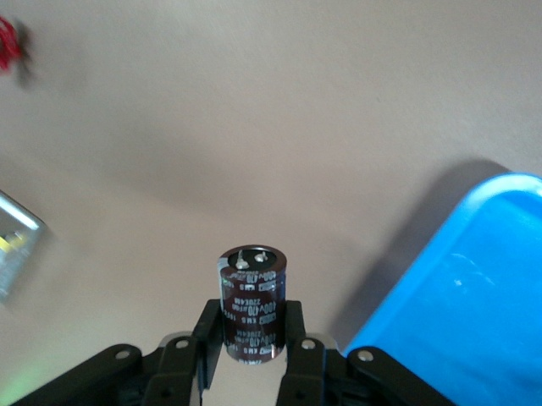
> How wide is the dark brown electrolytic capacitor where the fingers would close on it?
1) 46 millimetres 2) 76 millimetres 3) 28 millimetres
3)
> Measure the dark brown electrolytic capacitor for me, longest side.
1) 33 millimetres 2) 21 millimetres 3) 53 millimetres 4) 13 millimetres
3)
